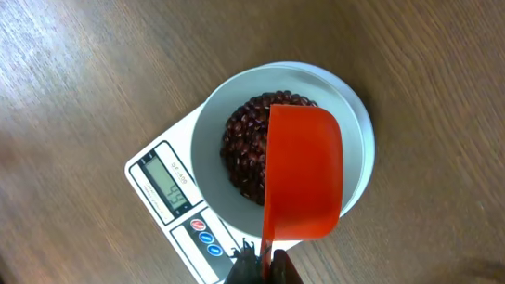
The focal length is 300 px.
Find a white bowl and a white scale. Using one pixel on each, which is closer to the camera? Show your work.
White bowl: pixel (272, 78), depth ≈ 21.8 cm
White scale: pixel (203, 238), depth ≈ 28.8 cm
Comparison: 21.8 < 28.8
Closer to the camera: white bowl
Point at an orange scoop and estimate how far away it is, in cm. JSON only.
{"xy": [304, 153], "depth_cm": 10.7}
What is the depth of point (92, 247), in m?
0.328
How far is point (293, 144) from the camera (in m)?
0.108
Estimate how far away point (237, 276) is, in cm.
7.3
